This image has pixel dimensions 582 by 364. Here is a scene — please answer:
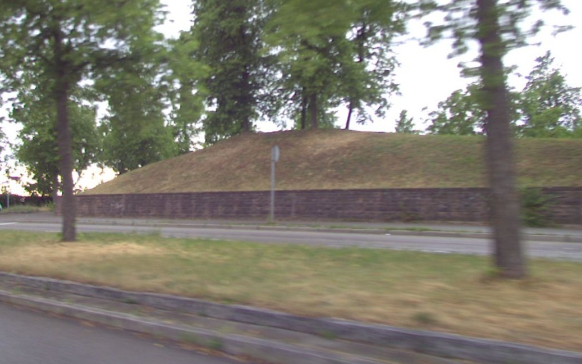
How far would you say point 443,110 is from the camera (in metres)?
37.7

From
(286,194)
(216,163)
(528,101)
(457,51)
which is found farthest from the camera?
(528,101)

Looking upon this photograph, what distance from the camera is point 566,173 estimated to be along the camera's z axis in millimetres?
20277

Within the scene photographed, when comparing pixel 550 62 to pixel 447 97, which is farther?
pixel 550 62

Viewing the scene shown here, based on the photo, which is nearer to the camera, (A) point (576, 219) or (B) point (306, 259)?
(B) point (306, 259)

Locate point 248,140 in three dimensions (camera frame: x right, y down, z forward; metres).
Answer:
(-2.55, -2.35, 32.75)

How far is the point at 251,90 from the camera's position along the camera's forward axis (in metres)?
33.0

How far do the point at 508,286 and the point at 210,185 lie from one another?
73.4 feet

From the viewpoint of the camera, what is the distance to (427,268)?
825 centimetres

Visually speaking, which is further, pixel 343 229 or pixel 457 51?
pixel 343 229

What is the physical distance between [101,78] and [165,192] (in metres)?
18.1

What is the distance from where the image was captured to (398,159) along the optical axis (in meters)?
25.4

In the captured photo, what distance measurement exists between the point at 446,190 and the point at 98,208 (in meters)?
17.7

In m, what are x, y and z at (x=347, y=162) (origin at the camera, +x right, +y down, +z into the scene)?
(2.52, -0.86, 26.63)

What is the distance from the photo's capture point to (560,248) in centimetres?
1415

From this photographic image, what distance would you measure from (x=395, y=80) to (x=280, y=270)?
102 feet

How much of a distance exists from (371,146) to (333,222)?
669 cm

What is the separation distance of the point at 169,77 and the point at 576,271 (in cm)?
669

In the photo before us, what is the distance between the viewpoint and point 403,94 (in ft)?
123

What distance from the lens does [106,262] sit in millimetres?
8851

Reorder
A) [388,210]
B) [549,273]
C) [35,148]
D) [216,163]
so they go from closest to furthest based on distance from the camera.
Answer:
[549,273], [388,210], [216,163], [35,148]

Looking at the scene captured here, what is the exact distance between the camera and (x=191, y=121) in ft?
32.1

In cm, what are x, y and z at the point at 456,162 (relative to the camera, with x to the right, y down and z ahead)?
(631, -76, 2337)
